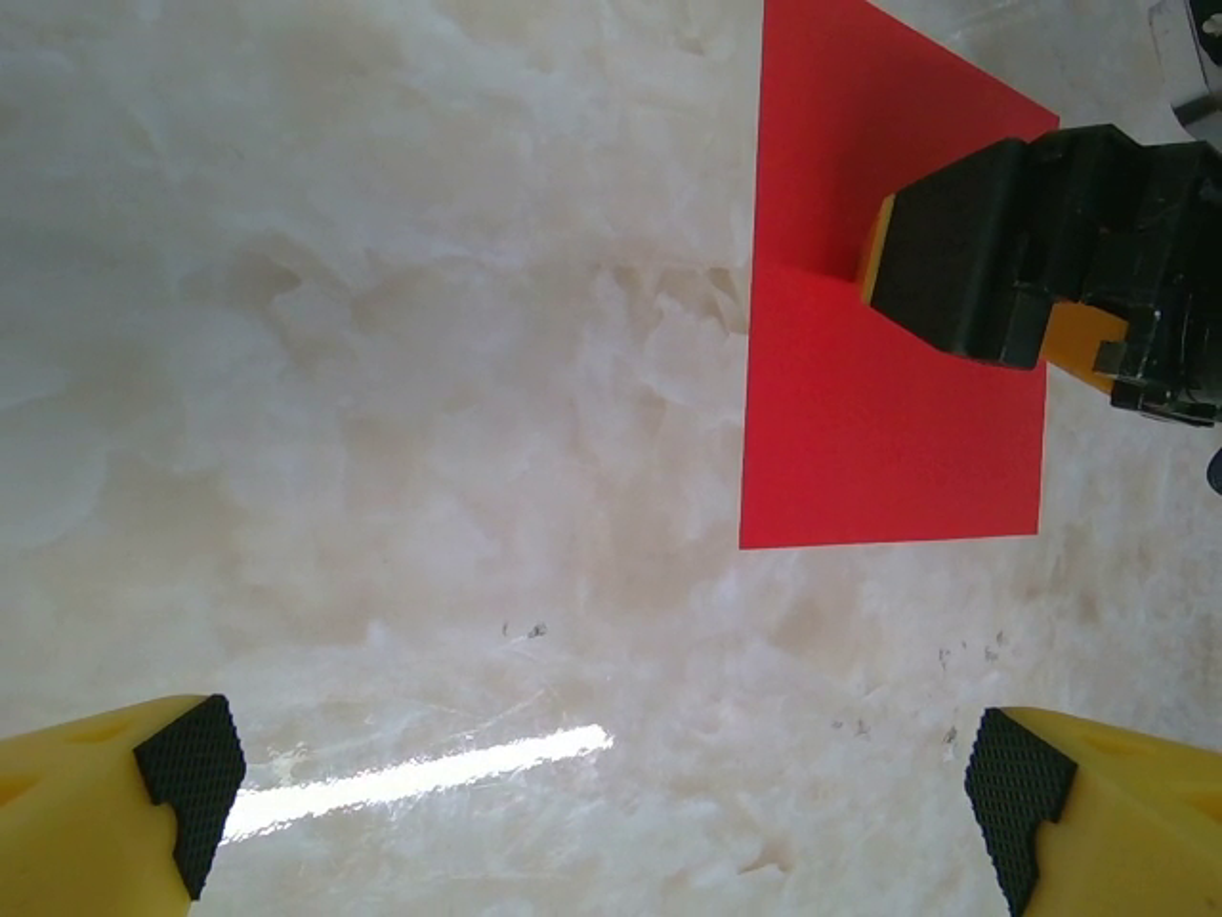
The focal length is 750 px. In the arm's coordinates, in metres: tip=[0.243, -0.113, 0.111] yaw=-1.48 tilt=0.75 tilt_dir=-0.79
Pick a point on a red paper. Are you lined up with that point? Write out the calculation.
Red paper: pixel (884, 438)
Going straight down, the gripper lands at: (353, 606)
Error right in the image ≈ 0.199 m
Error up in the image ≈ 0.043 m
Image right, in the arm's axes = (cos(yaw), sin(yaw)) = (cos(-1.48), sin(-1.48)) = (0.091, -0.996)
Image up, in the arm's axes = (-sin(yaw), cos(yaw)) = (0.996, 0.091)
Move = error right * image right + error up * image up = 0.199 * (0.091, -0.996) + 0.043 * (0.996, 0.091) = (0.061, -0.194) m
New position = tip + move = (0.243, -0.113) + (0.061, -0.194) = (0.304, -0.307) m
Length of the move = sqrt(0.061^2 + (-0.194)^2) = 0.203 m
Lined up (within 0.02 m)? 0.203 >= 0.02, so no
